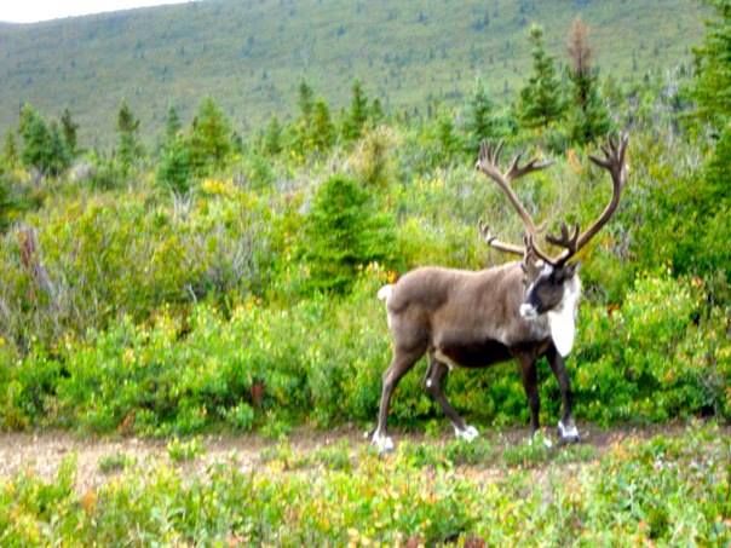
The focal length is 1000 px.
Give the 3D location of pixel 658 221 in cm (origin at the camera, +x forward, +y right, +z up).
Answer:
(1145, 337, 60)

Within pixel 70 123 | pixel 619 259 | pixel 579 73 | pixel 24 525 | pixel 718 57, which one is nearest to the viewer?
pixel 24 525

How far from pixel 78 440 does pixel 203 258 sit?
3.72 m

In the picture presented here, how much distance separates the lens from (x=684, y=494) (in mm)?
5684

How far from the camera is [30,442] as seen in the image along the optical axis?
32.6ft

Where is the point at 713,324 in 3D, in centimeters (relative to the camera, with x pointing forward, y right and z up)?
(989, 345, -50)

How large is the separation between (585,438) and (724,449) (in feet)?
6.19

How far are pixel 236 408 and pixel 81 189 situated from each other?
1807cm

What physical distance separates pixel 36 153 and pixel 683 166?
26381 mm

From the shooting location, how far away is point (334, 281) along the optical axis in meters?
11.8

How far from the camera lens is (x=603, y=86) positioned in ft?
121

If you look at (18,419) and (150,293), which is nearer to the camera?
(18,419)

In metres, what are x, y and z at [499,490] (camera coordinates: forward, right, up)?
(6.57, 0.88, -1.43)

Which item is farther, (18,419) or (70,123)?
(70,123)

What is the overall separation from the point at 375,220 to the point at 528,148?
10.0 meters

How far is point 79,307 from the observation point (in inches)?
476

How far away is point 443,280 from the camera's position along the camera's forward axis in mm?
9180

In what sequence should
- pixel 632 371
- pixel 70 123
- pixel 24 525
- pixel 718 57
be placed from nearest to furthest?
pixel 24 525
pixel 632 371
pixel 718 57
pixel 70 123

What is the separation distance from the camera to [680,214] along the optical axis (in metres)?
11.4

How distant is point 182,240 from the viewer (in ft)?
44.4

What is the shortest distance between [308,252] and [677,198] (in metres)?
4.40

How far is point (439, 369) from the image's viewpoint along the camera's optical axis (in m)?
9.40

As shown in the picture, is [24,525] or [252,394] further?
[252,394]
